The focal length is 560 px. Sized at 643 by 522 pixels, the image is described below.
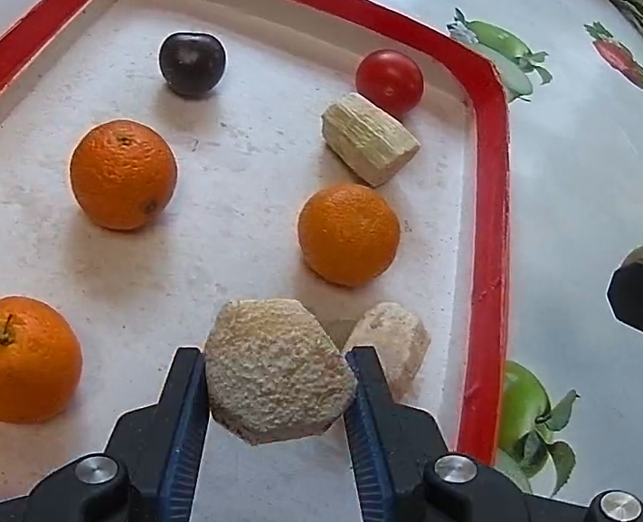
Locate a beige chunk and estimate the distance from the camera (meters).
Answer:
[277,383], 0.105 meters

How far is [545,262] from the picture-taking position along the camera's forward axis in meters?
0.248

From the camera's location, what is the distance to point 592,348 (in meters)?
0.230

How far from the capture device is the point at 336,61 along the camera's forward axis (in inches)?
10.77

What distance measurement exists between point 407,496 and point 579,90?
1.167 ft

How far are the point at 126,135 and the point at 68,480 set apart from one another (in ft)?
0.399

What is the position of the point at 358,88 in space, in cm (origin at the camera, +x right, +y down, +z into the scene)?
(1.8, -7.9, 24.8)

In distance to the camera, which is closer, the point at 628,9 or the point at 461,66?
the point at 461,66

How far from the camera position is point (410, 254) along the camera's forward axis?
22.2 cm

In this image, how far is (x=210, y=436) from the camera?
0.523 feet

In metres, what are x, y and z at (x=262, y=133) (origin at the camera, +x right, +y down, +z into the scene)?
(-0.025, -0.054, 0.230)

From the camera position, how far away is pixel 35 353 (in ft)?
0.416

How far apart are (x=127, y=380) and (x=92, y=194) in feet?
0.194

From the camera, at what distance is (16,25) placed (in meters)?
0.180

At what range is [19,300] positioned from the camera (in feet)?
0.441

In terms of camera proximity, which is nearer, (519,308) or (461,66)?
(519,308)

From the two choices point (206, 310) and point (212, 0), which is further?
point (212, 0)

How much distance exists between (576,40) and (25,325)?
0.444 meters
